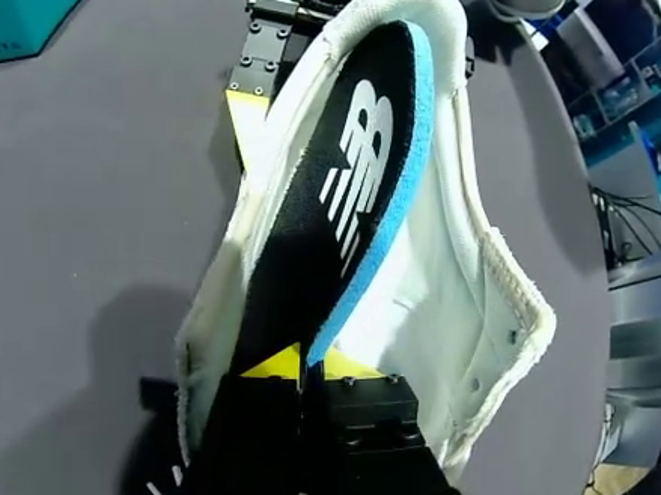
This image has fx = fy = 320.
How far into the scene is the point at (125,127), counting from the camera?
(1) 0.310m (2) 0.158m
2
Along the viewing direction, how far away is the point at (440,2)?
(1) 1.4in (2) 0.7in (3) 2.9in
3
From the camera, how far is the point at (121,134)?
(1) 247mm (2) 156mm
2
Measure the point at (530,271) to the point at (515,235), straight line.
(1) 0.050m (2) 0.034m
2
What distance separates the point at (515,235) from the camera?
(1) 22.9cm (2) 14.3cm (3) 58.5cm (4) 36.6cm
1
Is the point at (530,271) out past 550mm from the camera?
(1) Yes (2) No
2
